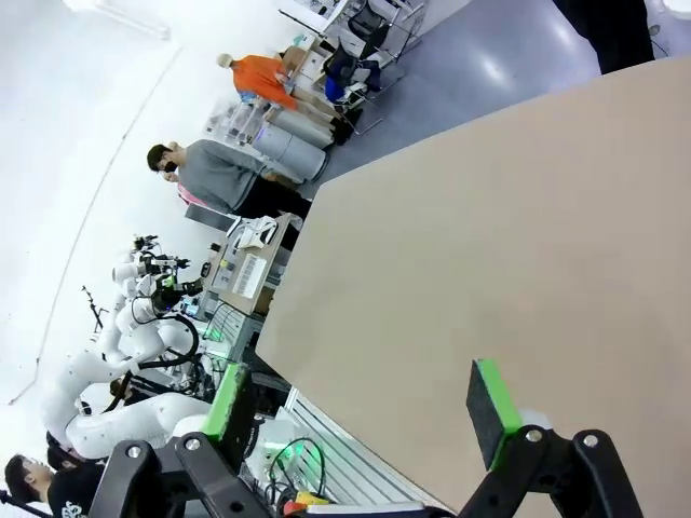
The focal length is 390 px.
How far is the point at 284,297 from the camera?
3.765 feet

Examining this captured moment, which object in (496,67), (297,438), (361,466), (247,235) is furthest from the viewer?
(247,235)

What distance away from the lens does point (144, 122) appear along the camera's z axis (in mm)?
3707

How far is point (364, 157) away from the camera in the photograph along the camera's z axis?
3.63m

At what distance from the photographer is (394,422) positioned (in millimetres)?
535

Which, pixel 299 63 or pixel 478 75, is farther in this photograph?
pixel 299 63

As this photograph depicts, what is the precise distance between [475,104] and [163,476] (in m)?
2.66

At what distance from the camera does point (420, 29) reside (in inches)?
148.34

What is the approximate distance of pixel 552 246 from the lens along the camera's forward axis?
1.392 ft

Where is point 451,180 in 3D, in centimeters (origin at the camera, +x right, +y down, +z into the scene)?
(18.5, -15.1, 66.0)

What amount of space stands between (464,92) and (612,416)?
2671 mm

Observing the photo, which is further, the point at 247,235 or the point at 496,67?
the point at 247,235

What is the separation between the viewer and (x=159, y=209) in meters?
3.81

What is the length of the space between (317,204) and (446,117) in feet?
5.83

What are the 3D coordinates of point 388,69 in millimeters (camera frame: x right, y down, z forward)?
(466, -2221, 4007)

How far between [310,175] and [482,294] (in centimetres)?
389.8

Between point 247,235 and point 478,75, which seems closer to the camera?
point 478,75

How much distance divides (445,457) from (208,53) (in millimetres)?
4821

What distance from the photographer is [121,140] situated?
3.60 metres

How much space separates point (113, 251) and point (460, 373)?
4042 mm

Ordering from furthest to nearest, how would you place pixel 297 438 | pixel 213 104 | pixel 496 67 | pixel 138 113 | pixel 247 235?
pixel 213 104
pixel 138 113
pixel 247 235
pixel 496 67
pixel 297 438

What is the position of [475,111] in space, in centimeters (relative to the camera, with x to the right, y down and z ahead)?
(82.8, -99.7, 228.6)

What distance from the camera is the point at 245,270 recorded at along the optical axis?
247.0 cm
